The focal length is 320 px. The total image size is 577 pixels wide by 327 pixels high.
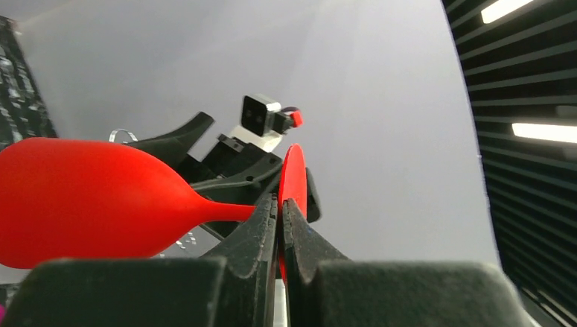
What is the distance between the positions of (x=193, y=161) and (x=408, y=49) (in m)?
0.535

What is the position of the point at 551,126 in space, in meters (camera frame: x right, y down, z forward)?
(1.761, -0.249, 2.155)

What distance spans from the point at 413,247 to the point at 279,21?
0.605 metres

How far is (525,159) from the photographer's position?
8.346ft

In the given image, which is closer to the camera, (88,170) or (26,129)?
(88,170)

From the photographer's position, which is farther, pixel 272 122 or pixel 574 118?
pixel 574 118

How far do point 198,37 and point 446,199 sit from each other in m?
0.686

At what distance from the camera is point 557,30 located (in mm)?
1943

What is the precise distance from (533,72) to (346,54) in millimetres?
2228

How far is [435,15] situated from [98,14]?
30.90 inches

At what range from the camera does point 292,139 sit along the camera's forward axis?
2.448 feet

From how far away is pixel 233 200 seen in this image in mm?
307

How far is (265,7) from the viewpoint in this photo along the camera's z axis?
719 mm

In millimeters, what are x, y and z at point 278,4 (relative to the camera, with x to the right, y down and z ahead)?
(-23, -354, 713)

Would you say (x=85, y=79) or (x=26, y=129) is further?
(x=85, y=79)

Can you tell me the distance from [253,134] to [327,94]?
1.231 feet

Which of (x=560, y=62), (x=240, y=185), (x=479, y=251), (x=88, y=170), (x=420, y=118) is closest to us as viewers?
(x=88, y=170)

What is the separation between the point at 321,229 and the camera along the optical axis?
767 millimetres

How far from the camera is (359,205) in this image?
751 millimetres

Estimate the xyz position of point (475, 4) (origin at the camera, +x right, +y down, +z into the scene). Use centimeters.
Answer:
(149.5, -126.8, 256.7)

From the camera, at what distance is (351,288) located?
32mm

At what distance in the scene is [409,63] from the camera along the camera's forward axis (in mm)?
685

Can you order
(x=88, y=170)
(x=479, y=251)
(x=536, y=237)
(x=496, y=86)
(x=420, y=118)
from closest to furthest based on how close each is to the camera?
1. (x=88, y=170)
2. (x=420, y=118)
3. (x=479, y=251)
4. (x=496, y=86)
5. (x=536, y=237)
